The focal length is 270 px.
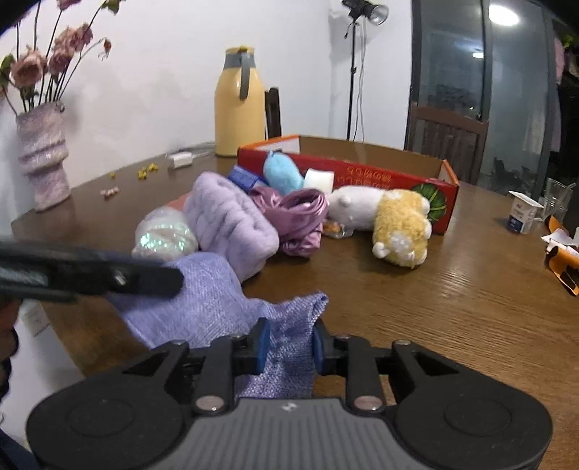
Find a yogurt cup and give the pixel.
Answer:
(521, 213)

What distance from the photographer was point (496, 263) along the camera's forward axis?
26.5 cm

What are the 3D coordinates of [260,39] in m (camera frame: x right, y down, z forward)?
(-0.144, -1.061, 0.953)

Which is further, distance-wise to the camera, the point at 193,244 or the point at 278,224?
the point at 278,224

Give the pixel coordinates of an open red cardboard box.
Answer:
(362, 163)

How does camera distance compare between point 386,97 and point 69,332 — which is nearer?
point 69,332

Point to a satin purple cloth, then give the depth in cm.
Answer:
[300,221], 23.3 cm

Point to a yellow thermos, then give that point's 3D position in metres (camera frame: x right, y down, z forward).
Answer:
[237,105], at (-0.135, -0.396, 0.588)

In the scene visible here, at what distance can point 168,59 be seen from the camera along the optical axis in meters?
0.633

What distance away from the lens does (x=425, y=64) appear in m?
1.415

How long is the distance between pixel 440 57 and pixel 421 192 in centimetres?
200.4

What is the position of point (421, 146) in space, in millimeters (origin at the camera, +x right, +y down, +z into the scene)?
(713, -628, 1245)

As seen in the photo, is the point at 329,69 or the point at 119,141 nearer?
the point at 119,141

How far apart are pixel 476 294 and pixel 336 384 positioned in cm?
17.5

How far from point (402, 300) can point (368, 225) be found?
0.106 m

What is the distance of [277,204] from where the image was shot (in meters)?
0.278

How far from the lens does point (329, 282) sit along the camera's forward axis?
0.232 m

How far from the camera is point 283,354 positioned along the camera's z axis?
0.143 meters

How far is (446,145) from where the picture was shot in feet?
3.893

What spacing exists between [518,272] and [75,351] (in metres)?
0.466

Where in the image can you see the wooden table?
[452,289]

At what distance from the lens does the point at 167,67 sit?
647mm
